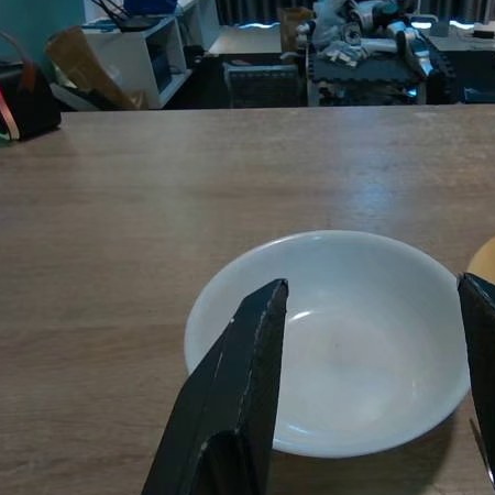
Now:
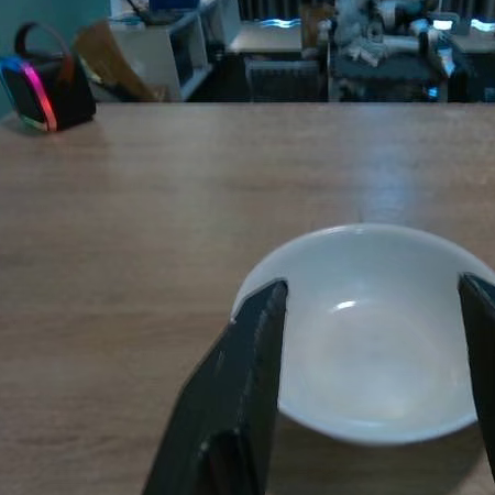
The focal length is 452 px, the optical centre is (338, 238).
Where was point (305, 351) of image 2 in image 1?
hidden
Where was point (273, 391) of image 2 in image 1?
on the gripper
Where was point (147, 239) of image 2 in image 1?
[110, 250]
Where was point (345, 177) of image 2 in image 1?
[315, 182]
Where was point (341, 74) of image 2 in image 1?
[319, 77]
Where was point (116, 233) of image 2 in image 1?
[77, 246]
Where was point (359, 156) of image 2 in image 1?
[329, 160]
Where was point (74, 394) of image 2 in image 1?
[25, 416]
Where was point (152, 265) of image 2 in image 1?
[114, 278]
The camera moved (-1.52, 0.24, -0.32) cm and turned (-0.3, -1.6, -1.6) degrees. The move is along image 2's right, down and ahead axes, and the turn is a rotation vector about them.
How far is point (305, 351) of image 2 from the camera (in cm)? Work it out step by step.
Same point in image 1: hidden, so can't triangulate
Estimated depth ~ 24.1 cm
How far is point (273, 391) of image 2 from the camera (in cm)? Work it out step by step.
Same point in image 1: it moves with the camera, so can't triangulate
Estimated depth ~ 8.8 cm
